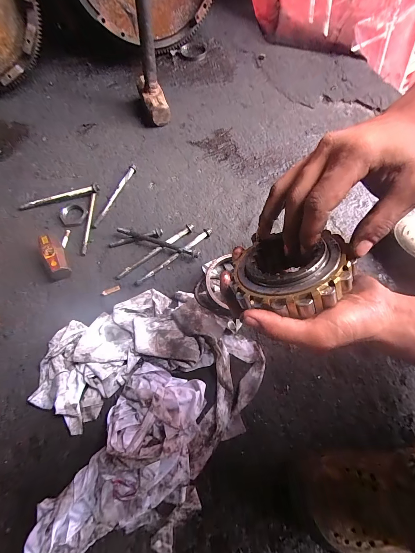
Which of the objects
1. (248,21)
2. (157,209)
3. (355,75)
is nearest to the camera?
(157,209)

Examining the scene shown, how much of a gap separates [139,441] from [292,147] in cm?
74.9

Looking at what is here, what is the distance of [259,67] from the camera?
2.755 ft

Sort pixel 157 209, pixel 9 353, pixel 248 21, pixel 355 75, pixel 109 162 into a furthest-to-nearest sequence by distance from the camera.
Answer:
pixel 248 21 → pixel 355 75 → pixel 109 162 → pixel 157 209 → pixel 9 353

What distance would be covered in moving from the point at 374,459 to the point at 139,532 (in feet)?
1.17

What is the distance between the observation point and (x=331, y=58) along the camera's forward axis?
81.7 centimetres

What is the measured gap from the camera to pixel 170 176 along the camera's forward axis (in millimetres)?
662

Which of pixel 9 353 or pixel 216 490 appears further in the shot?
pixel 9 353

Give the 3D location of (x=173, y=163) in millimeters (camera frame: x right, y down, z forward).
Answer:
(-90, -299, 676)

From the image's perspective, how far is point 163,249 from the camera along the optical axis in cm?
55.9

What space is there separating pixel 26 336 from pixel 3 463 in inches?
7.95

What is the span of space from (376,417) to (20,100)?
114.7cm

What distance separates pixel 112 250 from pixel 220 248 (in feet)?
0.80

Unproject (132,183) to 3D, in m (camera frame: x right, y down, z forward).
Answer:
(-0.190, -0.235, 0.642)

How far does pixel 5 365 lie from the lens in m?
0.47

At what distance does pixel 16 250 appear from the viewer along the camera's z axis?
0.56 metres

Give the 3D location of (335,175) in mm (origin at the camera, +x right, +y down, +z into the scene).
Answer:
(98, -77, 194)

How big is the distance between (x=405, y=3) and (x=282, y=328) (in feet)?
5.35

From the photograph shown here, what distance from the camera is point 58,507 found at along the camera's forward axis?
1.212 ft

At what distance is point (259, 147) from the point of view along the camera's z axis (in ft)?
2.27

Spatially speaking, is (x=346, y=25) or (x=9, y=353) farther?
(x=346, y=25)

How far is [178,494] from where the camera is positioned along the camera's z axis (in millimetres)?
388

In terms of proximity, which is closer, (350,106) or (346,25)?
(350,106)
